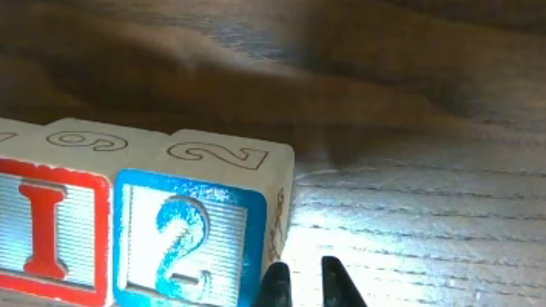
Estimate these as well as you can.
How far off is point [14, 229] from whoever took this picture?

It's about 102 mm away.

What is the true 3D distance from point [532, 96] to point [80, 287]?

Best guess: 101 mm.

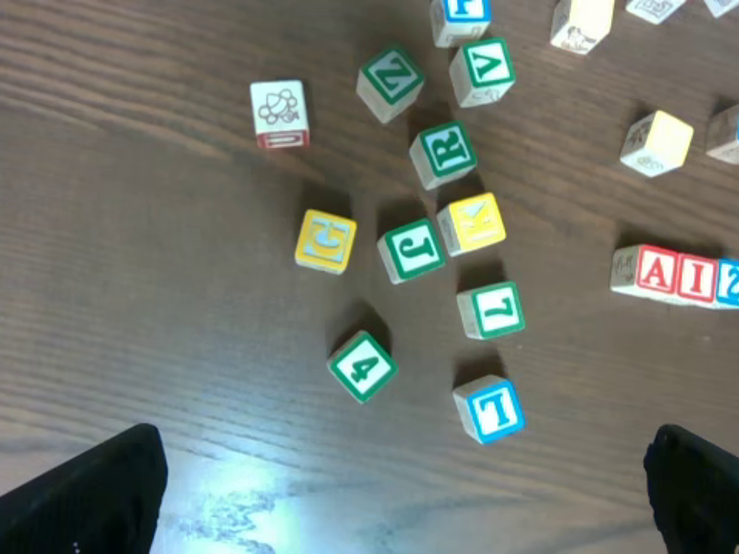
How far off is point [584, 522] from whoever took this picture?

It's about 324 mm away.

What is the true 3D distance from point [499, 422] to point [408, 459]?

Best guess: 64 mm.

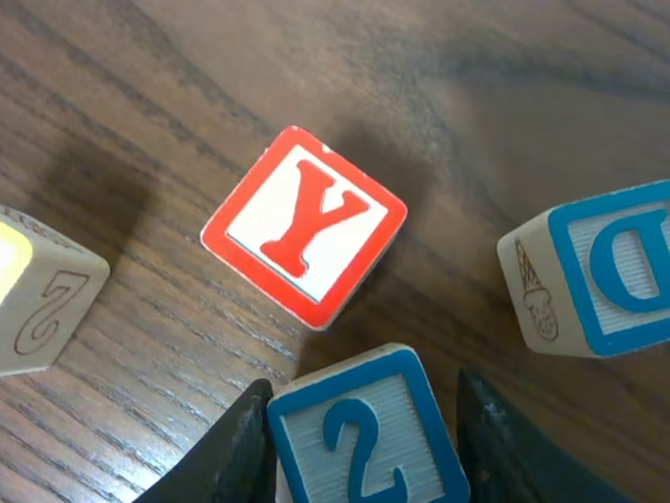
How far off is point [651, 351] from whoever took this picture?

It's about 111 mm away.

What is the true 3D distance from point [57, 327] to point [214, 405]?

Best guess: 40 mm.

